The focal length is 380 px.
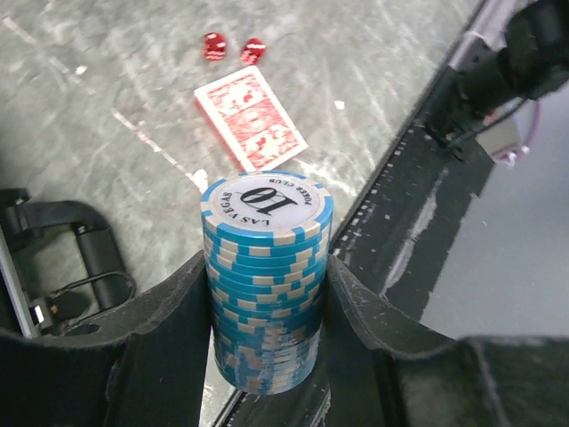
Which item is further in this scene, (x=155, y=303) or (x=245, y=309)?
(x=245, y=309)

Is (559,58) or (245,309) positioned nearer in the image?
(245,309)

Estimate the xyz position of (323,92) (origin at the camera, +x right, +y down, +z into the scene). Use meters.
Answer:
(0.041, -0.127, 0.405)

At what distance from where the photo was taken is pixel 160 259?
0.300 metres

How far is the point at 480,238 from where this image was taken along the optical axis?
17.77 inches

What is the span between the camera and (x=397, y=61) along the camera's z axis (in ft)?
1.523

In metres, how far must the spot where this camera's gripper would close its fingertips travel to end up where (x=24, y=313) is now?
0.158

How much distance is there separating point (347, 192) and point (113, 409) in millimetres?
344

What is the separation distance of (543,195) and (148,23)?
1.754 feet

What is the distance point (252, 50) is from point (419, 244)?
0.259 metres

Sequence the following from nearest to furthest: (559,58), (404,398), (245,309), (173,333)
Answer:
(404,398), (173,333), (245,309), (559,58)

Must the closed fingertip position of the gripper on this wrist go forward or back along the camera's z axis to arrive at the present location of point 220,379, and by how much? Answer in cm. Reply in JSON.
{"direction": "forward", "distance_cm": 15.0}

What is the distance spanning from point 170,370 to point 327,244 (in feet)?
0.180

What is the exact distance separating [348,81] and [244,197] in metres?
0.348

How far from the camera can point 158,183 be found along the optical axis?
31.2 centimetres

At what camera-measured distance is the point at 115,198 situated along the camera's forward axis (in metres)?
0.295

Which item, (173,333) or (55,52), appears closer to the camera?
(173,333)

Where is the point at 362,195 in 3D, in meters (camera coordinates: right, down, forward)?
(0.081, -0.019, 0.397)

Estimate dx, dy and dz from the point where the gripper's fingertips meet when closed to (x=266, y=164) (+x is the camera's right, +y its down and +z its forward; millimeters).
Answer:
(-11, -61, 187)

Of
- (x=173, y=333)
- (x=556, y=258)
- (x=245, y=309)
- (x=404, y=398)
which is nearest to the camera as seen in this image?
(x=404, y=398)

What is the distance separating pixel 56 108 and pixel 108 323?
27.4cm

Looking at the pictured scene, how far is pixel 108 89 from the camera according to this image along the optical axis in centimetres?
31.2

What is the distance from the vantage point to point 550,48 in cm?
36.4

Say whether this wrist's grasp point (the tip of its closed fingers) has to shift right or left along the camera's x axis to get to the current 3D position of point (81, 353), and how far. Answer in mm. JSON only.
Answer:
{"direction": "left", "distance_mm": 21}

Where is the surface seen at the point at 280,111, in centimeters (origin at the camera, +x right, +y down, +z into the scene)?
(-0.4, -9.4, 35.5)

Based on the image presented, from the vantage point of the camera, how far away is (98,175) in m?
0.294

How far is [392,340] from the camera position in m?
0.069
